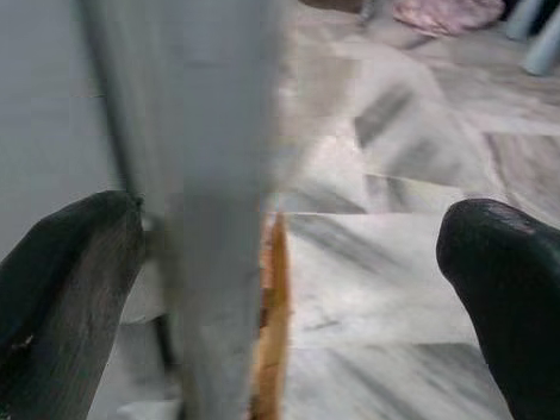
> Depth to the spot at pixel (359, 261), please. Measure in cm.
That's 103.7 centimeters.
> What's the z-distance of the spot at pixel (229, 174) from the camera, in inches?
The camera is 4.1 inches from the spot at pixel (229, 174).
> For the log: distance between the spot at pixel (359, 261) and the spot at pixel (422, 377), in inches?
That's roughly 10.2 inches.
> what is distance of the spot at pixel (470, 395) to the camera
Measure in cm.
Roughly 88.7 centimeters from the viewpoint.
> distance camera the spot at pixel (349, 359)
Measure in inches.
Roughly 35.4 inches from the viewpoint.
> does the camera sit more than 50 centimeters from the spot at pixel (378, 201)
Yes.
